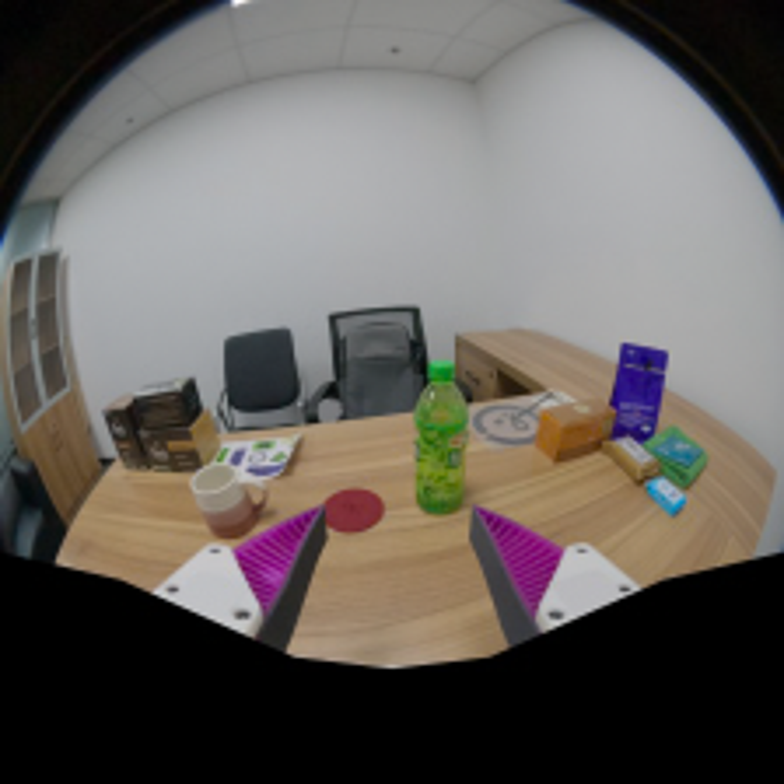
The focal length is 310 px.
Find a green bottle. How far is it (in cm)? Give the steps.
Position in the image: (442, 442)
Edge pixels: (418, 437), (467, 437)
Apparent size = 467 - 418 = 49 px
Real size ≈ 5.8 cm
Depth = focal length × real size / apparent size = 310 × 5.8 / 49 = 36.7 cm
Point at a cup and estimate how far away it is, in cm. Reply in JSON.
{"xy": [225, 498], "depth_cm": 32.7}
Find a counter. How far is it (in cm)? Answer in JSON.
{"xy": [421, 579], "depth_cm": 29.1}
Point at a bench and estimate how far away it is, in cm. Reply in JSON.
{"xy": [386, 589], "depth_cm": 27.9}
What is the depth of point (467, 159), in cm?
143.2
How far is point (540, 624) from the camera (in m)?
0.055
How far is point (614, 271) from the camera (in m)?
0.847
